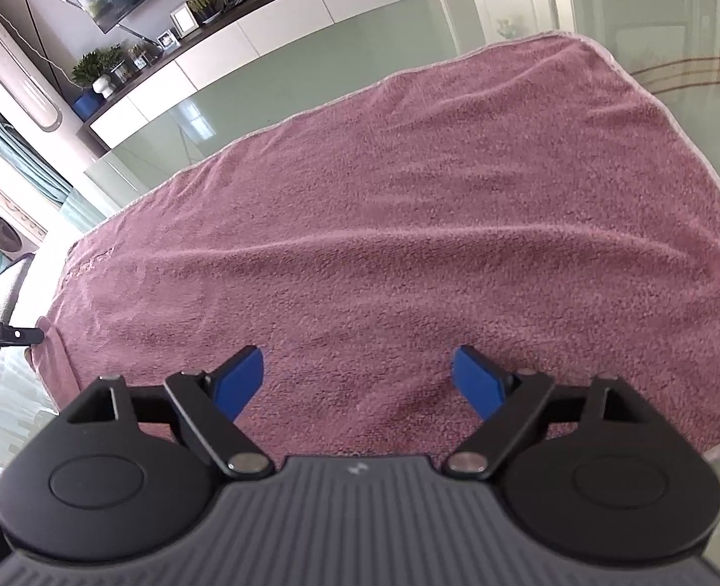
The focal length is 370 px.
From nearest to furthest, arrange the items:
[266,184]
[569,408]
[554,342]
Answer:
1. [569,408]
2. [554,342]
3. [266,184]

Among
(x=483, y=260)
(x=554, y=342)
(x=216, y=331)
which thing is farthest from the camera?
(x=216, y=331)

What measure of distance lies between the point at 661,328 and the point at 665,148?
0.12m

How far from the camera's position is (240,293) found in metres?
0.23

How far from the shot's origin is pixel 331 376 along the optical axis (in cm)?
17.6

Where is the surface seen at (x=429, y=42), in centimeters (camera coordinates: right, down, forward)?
(6.8, -24.2, 30.1)

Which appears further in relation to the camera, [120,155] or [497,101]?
[120,155]

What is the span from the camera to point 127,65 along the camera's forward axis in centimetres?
157.5

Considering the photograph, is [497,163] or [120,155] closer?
[497,163]

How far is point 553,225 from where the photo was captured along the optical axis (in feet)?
0.53

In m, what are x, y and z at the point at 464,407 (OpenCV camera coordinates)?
(0.042, 0.047, 0.145)

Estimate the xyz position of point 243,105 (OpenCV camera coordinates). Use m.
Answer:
(-0.133, -0.211, 0.374)

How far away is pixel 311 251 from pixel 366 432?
0.11 m

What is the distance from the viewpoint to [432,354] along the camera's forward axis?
16.1cm

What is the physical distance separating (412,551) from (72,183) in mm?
2738

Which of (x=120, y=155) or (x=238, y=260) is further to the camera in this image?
(x=120, y=155)

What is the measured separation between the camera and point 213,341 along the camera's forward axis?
8.57 inches

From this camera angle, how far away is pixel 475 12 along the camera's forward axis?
1.019ft

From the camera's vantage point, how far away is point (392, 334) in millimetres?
175

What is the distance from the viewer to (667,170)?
0.487 feet

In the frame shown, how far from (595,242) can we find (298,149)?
0.753ft

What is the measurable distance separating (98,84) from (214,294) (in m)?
2.33

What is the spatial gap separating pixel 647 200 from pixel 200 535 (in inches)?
8.56
